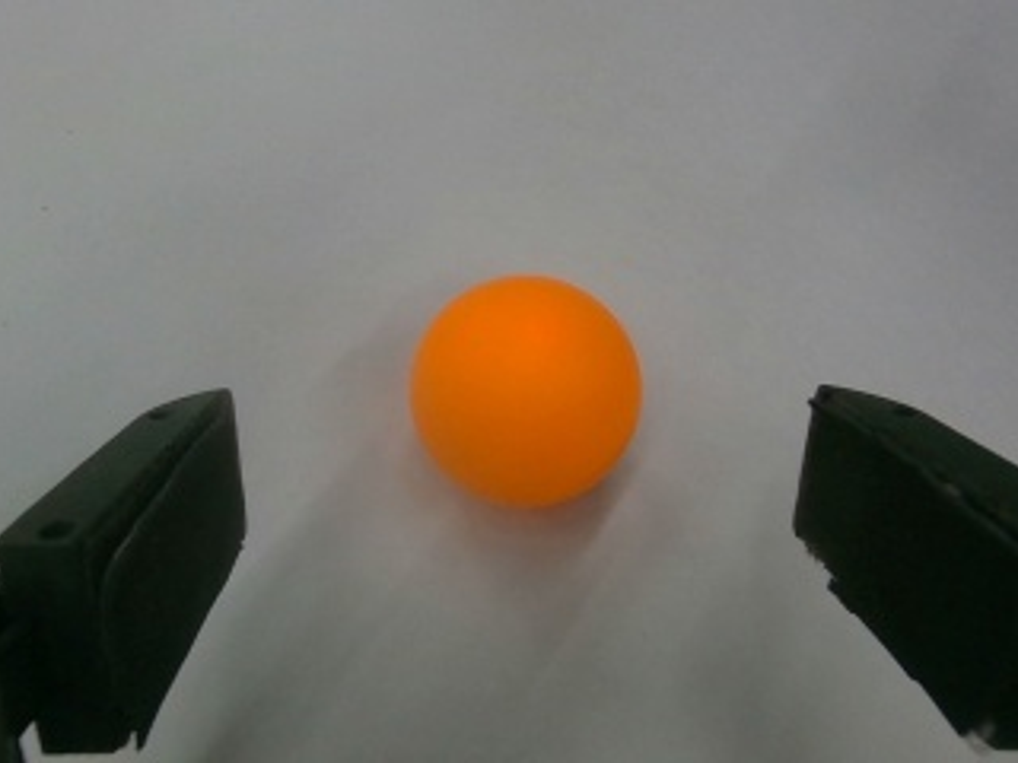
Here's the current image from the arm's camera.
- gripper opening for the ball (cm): 4
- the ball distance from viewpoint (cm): 11
